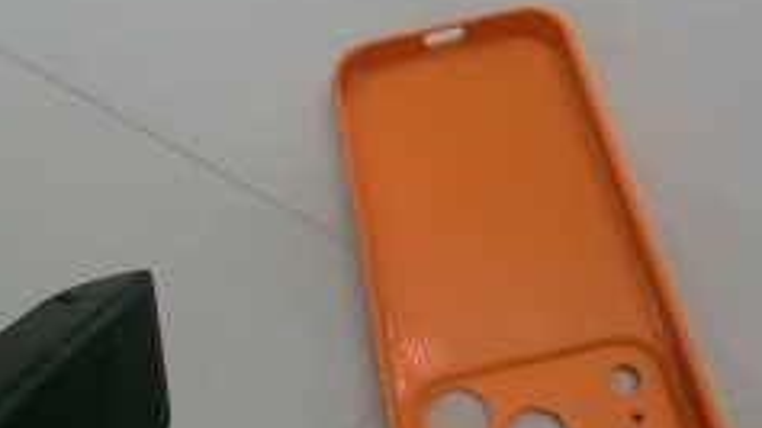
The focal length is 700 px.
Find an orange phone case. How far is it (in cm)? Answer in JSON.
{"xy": [522, 304], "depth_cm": 19.0}
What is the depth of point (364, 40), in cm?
23.3
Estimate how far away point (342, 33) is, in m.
0.235
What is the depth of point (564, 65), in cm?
22.1
